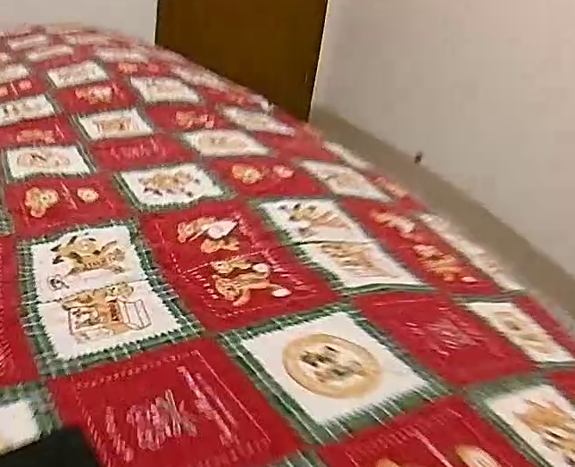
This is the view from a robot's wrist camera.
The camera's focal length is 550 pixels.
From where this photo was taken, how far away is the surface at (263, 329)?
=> 31.9 cm
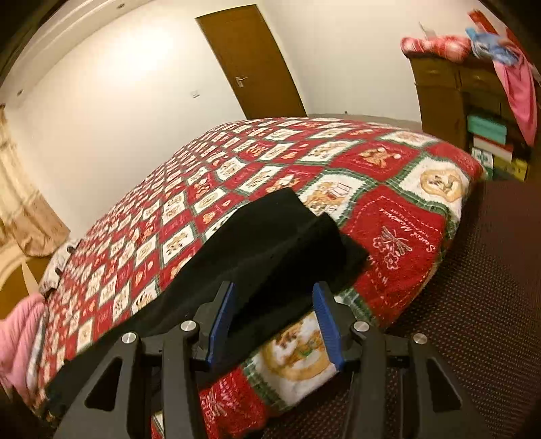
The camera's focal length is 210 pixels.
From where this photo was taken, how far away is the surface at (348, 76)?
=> 167.5 cm
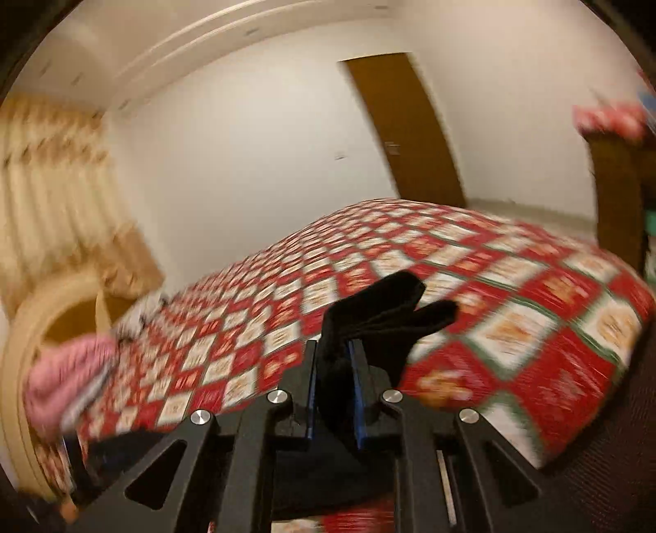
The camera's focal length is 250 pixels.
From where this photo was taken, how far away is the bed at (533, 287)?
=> 24.0 cm
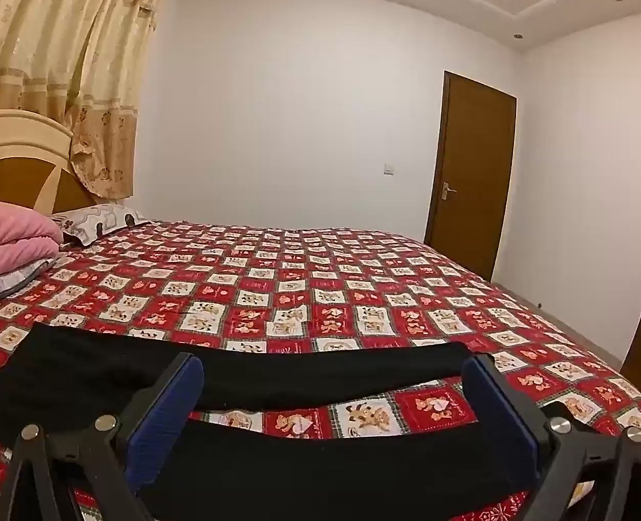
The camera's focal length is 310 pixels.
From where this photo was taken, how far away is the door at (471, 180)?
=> 269.8 cm
